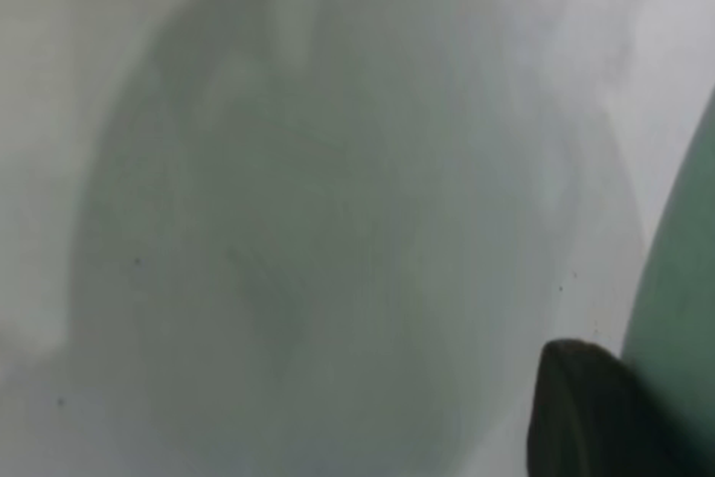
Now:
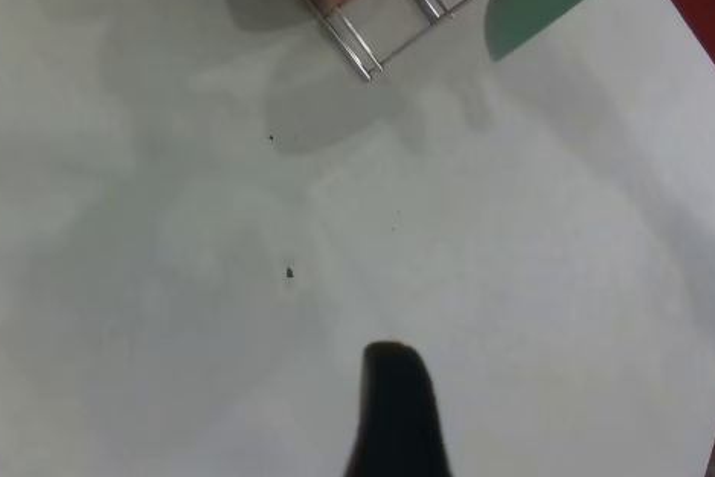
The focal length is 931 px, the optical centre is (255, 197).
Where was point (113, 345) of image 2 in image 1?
[283, 12]
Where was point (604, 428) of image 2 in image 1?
out of view
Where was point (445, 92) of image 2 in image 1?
out of view
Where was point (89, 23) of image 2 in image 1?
out of view
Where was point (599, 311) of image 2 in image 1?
out of view
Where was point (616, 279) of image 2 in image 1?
out of view
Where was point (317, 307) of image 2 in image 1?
[541, 1]
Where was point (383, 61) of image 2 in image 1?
out of view
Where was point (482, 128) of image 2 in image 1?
out of view
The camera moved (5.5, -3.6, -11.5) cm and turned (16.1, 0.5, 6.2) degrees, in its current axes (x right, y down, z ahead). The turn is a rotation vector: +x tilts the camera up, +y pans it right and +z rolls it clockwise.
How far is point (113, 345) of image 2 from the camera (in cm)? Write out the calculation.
Same point in image 1: (283, 12)
Lens distortion: small
With the camera's turn undone = (283, 12) rotated by (-16.1, -0.5, -6.2) degrees = (269, 274)
Disparity in x = 269 - 113 = 156 px
Pixels from centre = 269 - 255 = 14 px
Depth = (focal length * move right - pixels from centre * move ahead) / disparity = (931 * 5.5 - 14 * (-11.5)) / 156 = (5120.5 - (-161)) / 156 = 5281.5 / 156 = 33.9 cm
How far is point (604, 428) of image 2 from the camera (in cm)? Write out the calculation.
Same point in image 1: out of view, so can't triangulate
Estimated depth: about 51.1 cm
